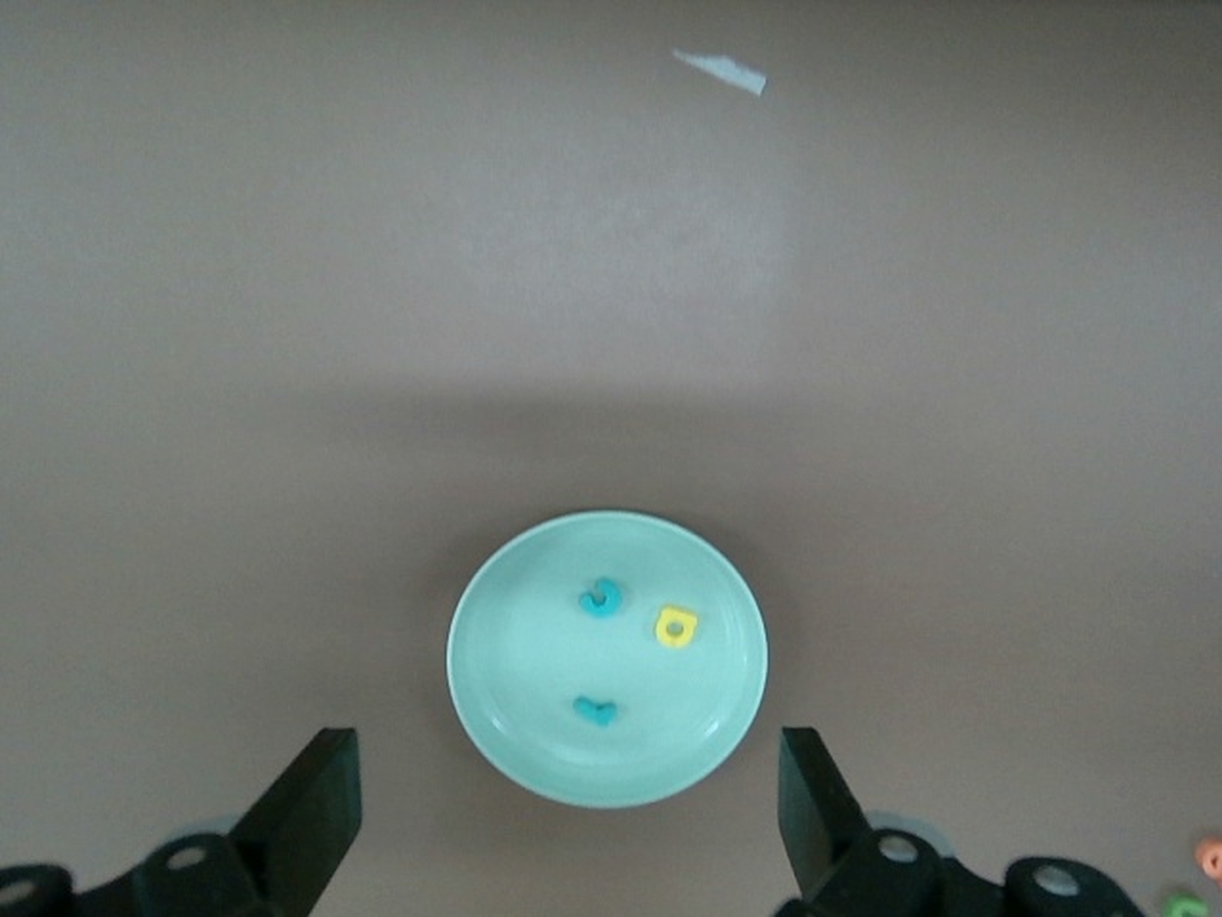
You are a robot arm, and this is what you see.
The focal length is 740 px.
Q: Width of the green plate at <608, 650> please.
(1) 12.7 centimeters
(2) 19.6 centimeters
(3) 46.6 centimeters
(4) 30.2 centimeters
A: 2
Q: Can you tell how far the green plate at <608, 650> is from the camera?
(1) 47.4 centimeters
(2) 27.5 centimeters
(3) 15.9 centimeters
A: 1
